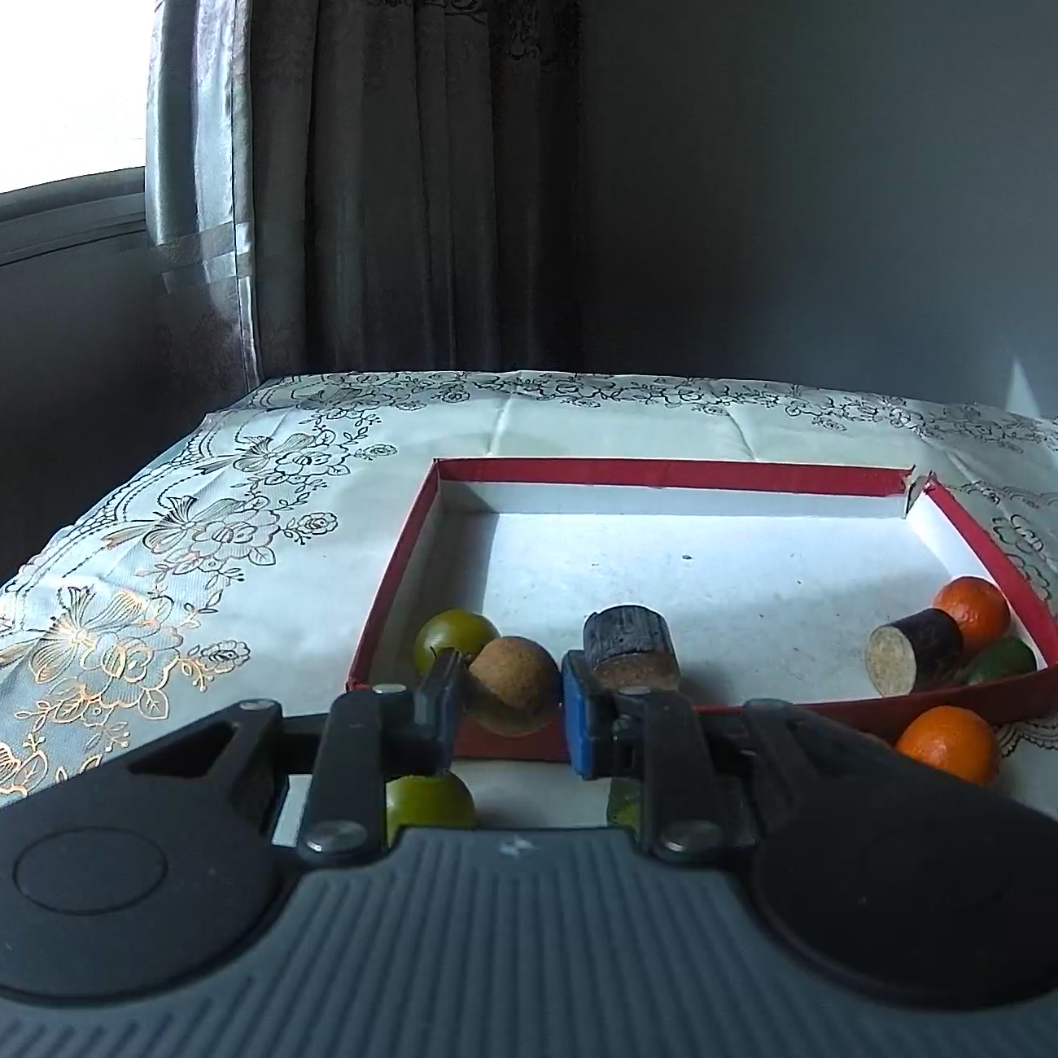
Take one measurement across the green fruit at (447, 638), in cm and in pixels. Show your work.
Physical size ≈ 3.0 cm
Edge pixels: (414, 650), (491, 623)
Size in the image = √((491 - 414)² + (650 - 623)²) = 82 px
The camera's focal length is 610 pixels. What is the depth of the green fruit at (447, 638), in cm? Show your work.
Distance = focal length × physical size / size in the image = 610 × 3.0 / 82 = 22.3 cm
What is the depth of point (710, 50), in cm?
91.4
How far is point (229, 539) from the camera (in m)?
0.332
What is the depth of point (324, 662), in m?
0.247
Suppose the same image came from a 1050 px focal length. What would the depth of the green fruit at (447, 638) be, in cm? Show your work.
Distance = focal length × physical size / size in the image = 1050 × 3.0 / 82 = 38.4 cm
